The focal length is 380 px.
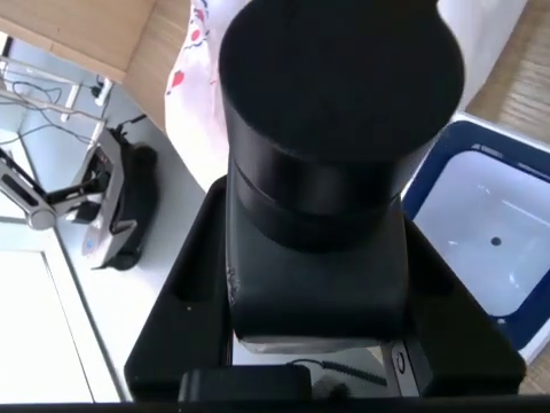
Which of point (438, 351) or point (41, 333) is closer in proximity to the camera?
point (438, 351)

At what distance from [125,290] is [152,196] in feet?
1.612

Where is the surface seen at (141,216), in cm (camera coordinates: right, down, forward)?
(-61.2, 4.4, 167.7)

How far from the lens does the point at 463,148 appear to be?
185 mm

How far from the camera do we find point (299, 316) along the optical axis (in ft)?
0.252

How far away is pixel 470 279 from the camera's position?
181 millimetres

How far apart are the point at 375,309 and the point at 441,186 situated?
0.443 ft

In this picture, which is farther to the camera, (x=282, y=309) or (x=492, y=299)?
(x=492, y=299)

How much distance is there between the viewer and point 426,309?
8.0cm

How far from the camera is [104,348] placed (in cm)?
181.7

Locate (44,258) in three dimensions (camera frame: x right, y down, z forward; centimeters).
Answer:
(-146.7, 33.1, 229.3)

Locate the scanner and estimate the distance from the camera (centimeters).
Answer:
(503, 224), 17.2 centimeters

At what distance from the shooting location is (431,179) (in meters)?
0.194

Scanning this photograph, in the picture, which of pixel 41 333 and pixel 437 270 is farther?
pixel 41 333

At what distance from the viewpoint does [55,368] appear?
1.774 m

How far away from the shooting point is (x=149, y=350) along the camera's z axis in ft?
0.230

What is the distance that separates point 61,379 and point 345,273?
2138 mm

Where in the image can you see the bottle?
(338,149)

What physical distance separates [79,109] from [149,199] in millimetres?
1101
